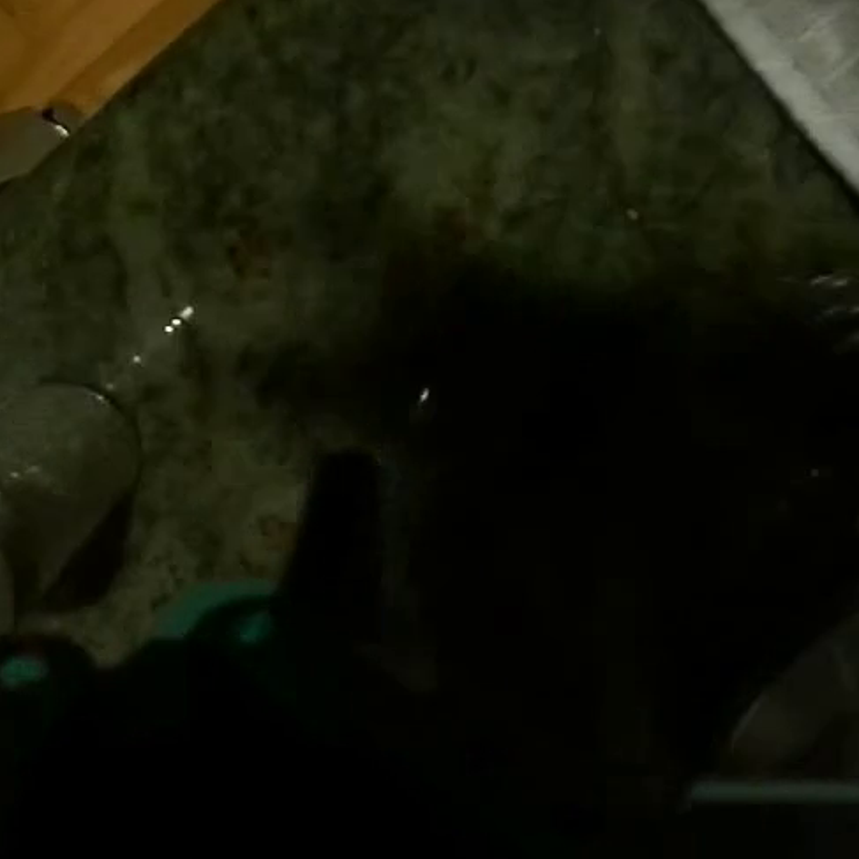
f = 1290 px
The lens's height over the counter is 34.8 centimetres.
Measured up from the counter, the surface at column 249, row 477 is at 0.0 centimetres.
